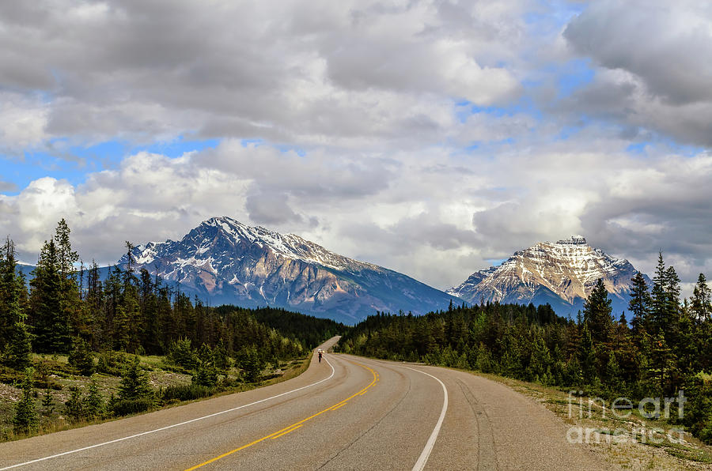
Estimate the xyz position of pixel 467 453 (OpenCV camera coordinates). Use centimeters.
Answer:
(245, 476, 1062)

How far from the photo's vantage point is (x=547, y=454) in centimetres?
1067

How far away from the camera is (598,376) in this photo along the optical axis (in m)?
52.9

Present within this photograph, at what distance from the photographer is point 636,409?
28109 millimetres

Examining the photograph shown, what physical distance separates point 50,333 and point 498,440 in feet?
161

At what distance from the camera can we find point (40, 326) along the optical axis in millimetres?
47500

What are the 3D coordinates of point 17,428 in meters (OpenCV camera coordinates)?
(-12.31, 7.02, 17.64)

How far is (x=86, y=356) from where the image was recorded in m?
39.2

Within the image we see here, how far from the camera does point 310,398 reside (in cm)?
2253

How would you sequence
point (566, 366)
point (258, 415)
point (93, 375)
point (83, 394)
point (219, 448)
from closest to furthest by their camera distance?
1. point (219, 448)
2. point (258, 415)
3. point (83, 394)
4. point (93, 375)
5. point (566, 366)

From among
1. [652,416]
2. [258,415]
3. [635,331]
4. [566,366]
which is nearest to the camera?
[258,415]

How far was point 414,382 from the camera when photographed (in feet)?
104

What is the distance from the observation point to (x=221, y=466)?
31.7 feet

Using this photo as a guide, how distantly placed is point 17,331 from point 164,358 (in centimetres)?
3426

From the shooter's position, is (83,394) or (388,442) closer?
(388,442)

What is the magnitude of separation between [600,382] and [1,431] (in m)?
49.4

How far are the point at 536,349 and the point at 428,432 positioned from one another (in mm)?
47919

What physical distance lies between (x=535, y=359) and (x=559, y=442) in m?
44.2

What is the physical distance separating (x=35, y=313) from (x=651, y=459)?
57429 mm

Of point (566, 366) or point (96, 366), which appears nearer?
point (96, 366)

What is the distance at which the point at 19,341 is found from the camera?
33.1 m

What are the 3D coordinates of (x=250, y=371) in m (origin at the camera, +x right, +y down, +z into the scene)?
(-9.65, 12.40, 44.41)

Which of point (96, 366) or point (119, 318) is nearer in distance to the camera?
point (96, 366)
